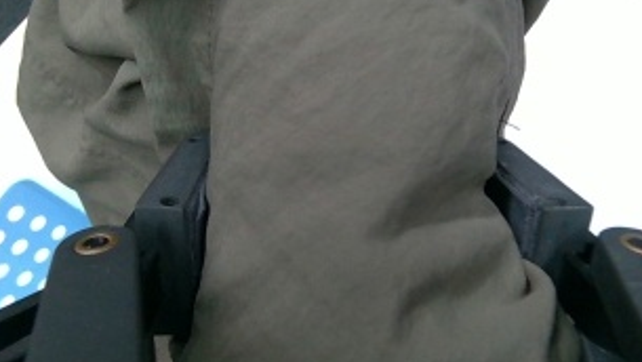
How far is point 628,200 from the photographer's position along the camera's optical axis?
251mm

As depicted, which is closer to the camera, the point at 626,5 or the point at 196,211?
the point at 196,211

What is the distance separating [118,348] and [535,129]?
273 mm

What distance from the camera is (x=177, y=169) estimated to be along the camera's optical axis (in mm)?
88

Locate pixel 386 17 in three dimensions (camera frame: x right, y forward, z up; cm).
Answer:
(1.0, 7.1, 2.6)

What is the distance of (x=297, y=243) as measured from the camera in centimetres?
7.0

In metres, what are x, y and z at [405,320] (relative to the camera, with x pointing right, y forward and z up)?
(0.012, 0.067, -0.020)

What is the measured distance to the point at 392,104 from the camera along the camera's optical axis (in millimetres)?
70

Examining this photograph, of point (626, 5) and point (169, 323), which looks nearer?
point (169, 323)

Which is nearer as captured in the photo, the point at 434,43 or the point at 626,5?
the point at 434,43

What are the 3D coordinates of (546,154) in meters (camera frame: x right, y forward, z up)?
(0.131, 0.267, 0.016)

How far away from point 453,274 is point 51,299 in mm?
56

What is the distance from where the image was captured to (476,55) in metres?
0.073

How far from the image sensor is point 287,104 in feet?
0.240

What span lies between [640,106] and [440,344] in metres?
0.275

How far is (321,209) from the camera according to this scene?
7.0 centimetres

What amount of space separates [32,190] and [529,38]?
30.7 centimetres

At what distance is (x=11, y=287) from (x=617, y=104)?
0.348 metres

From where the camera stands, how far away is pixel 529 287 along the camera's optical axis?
74 mm

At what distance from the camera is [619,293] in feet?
0.214

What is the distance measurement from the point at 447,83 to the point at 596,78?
263 millimetres
